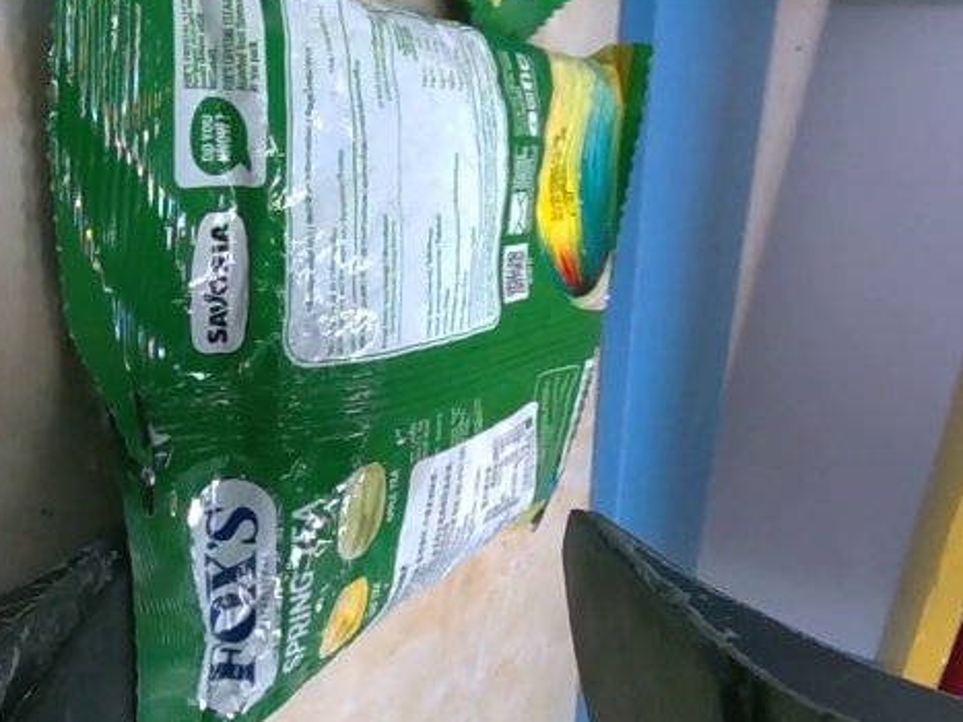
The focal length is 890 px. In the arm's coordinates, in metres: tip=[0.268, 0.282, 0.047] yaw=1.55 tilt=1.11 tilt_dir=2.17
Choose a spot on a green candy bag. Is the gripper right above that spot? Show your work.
Green candy bag: at (339, 168)
Where the gripper would land: (362, 529)
Offset right in the image ≈ -0.004 m
Offset up in the image ≈ 0.059 m
Image right, in the arm's axes = (cos(yaw), sin(yaw)) = (cos(1.55), sin(1.55)) = (0.021, 1.000)
Image up, in the arm's axes = (-sin(yaw), cos(yaw)) = (-1.000, 0.021)
Move = offset right × image right + offset up × image up = -0.004 × (0.021, 1.000) + 0.059 × (-1.000, 0.021) = (-0.059, -0.003) m
Goal = tip + move = (0.268, 0.282) + (-0.059, -0.003) = (0.209, 0.279) m
Length of the move = √((-0.059)² + (-0.003)²) = 0.059 m
Lined up (within 0.02 m)? 0.059 ≥ 0.02, so no
